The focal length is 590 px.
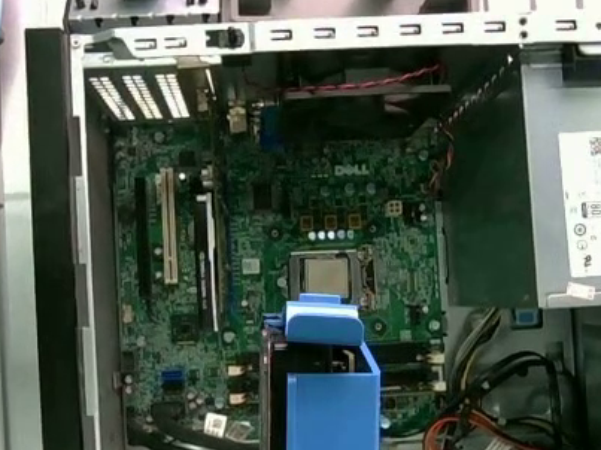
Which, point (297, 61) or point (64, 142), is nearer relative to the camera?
point (64, 142)

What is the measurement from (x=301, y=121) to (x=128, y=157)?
6.15 inches

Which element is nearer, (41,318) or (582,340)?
(41,318)

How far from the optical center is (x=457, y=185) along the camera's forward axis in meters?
0.44

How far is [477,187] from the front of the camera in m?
0.40

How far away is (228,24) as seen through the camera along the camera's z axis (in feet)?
1.01

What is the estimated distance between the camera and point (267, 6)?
0.46 metres

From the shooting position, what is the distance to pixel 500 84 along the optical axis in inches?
14.04

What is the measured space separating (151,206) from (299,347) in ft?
1.11

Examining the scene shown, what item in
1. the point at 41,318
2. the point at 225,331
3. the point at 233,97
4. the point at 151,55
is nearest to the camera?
the point at 41,318

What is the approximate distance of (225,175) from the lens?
1.443 ft

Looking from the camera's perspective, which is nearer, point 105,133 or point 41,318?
point 41,318

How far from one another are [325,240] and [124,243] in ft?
0.50

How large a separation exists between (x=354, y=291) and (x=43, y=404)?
239 millimetres

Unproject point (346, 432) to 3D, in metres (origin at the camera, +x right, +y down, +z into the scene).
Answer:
(0.009, 0.042, 0.115)

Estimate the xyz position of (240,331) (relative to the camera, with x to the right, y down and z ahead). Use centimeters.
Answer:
(-4.5, 8.0, 43.7)

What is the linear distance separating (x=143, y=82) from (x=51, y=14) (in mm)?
168

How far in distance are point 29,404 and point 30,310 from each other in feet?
0.24

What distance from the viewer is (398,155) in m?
0.47

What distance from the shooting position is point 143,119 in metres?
0.44

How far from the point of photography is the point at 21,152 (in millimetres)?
461

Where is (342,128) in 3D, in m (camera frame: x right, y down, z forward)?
(0.026, -0.060, 0.384)

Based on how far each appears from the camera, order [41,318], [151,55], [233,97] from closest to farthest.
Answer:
[41,318] → [151,55] → [233,97]
